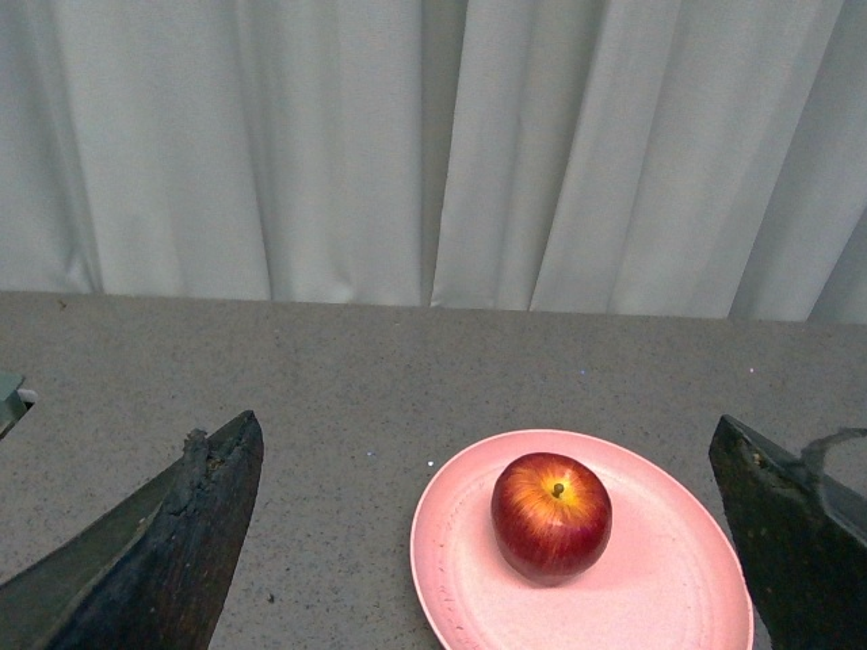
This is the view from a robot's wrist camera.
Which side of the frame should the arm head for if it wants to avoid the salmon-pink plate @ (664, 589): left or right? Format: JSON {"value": "left"}
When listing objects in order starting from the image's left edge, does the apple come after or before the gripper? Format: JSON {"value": "after"}
